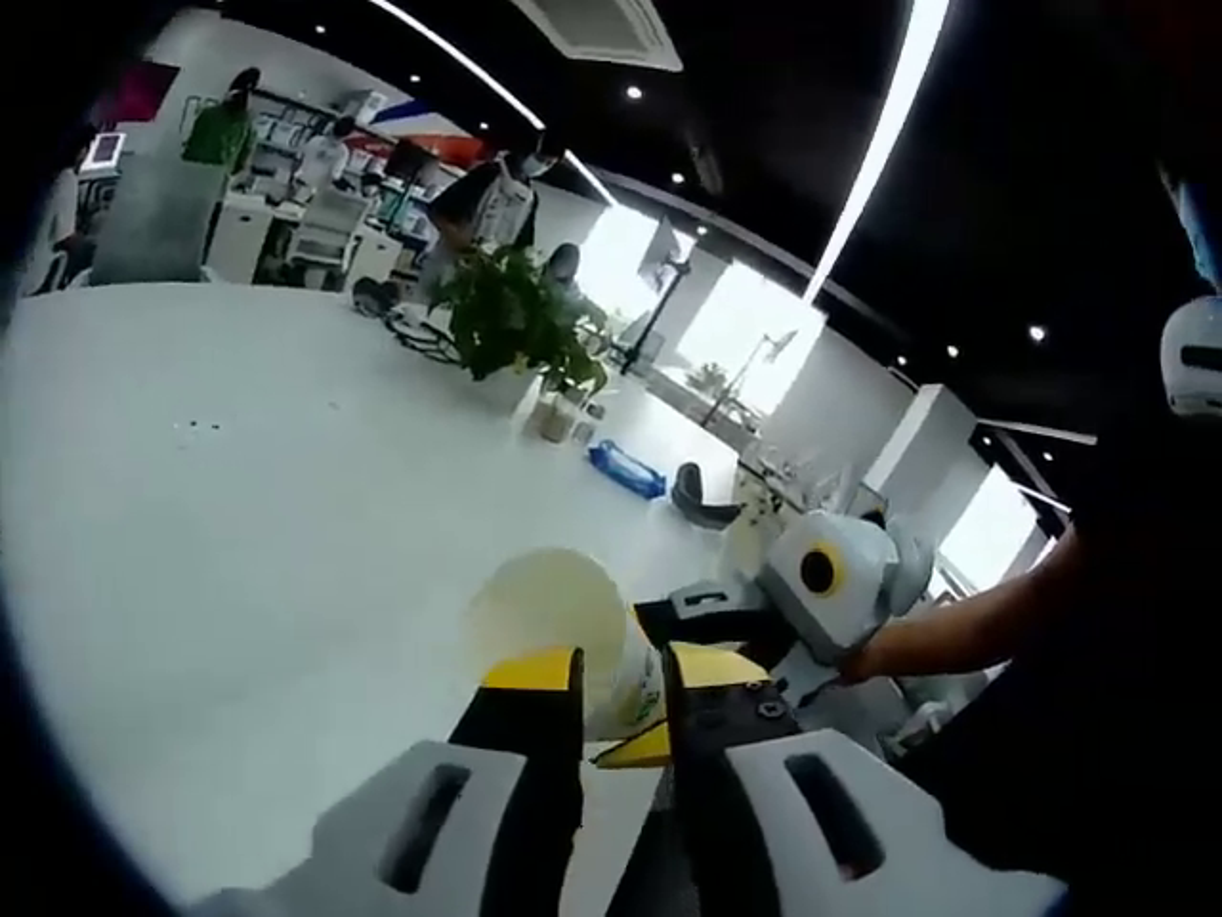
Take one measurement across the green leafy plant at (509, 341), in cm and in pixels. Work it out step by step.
Actual span ~ 23.8 cm
Edges: (473, 377), (562, 292)
Span in pixels = sqrt((562 - 473)**2 + (377 - 292)**2) = 123 px
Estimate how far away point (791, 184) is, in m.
3.025
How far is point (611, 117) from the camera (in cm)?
328.2
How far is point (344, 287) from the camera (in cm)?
227.4
